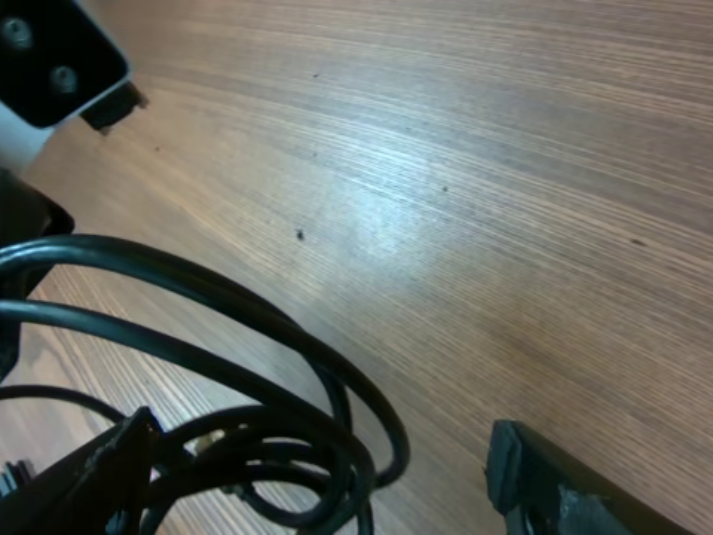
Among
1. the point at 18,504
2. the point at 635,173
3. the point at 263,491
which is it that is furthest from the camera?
the point at 263,491

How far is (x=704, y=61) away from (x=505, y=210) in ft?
0.42

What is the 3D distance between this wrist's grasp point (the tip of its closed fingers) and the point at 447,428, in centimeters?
22.7

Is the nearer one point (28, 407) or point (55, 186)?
point (28, 407)

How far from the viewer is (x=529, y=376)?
0.29 metres

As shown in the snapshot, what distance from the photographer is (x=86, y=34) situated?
14.7cm

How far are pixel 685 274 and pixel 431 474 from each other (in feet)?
0.60

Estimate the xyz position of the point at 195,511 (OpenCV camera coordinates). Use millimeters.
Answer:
(-134, 203, 390)

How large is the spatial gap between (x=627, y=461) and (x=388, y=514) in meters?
0.14

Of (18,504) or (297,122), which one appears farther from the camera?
(297,122)

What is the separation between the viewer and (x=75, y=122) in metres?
0.63

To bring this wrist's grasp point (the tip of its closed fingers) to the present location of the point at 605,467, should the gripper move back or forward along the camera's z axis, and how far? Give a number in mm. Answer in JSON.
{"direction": "forward", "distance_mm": 164}

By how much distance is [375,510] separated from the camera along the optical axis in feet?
1.03

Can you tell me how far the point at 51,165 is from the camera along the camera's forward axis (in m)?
0.64

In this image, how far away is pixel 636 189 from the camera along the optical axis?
0.913 feet

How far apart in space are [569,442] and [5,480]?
22.80 inches

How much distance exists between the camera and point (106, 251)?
0.12 meters

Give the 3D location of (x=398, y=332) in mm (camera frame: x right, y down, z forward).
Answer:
(28, 44, 333)

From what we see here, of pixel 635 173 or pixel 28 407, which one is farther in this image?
pixel 28 407

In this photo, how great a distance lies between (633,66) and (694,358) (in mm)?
170

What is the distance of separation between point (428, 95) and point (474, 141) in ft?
0.18

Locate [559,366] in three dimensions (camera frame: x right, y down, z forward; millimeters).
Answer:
(114, 56, 280)

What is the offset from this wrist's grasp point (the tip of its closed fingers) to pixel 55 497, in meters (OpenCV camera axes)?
(-0.033, -0.004, -0.034)

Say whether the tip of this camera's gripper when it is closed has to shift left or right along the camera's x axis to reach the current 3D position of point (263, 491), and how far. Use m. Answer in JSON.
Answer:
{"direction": "left", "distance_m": 0.064}

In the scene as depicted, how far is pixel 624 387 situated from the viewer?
26.2 centimetres

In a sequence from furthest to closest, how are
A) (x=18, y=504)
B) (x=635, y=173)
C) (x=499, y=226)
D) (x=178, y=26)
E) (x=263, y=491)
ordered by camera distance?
(x=178, y=26)
(x=263, y=491)
(x=499, y=226)
(x=635, y=173)
(x=18, y=504)

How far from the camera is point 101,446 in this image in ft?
0.24
